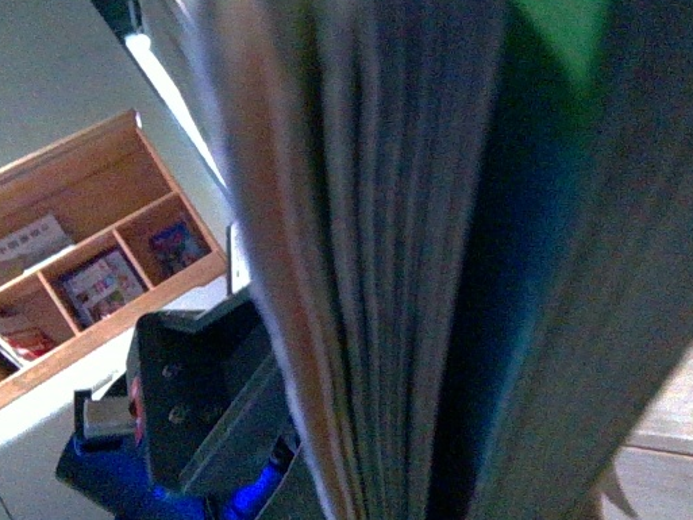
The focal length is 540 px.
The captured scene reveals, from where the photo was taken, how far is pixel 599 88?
0.202ft

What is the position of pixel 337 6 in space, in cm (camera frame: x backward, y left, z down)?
(-5.7, 0.1, -2.7)

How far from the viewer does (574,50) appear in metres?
0.061

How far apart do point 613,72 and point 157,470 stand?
0.516ft

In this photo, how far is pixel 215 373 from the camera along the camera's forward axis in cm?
18.2

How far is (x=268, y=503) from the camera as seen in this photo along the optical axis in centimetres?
6.7

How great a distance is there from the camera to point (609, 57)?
6.1 centimetres

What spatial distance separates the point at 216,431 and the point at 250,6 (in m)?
0.134

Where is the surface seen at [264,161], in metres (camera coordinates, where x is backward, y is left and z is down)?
(-0.061, 0.009, -0.011)

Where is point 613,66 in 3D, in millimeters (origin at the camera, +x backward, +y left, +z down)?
(-61, -31, -22)

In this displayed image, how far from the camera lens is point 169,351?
184 mm

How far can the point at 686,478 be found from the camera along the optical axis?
1.506ft

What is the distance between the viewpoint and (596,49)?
0.061 meters

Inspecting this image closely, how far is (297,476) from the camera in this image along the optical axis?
0.075m

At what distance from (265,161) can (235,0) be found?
1.8cm
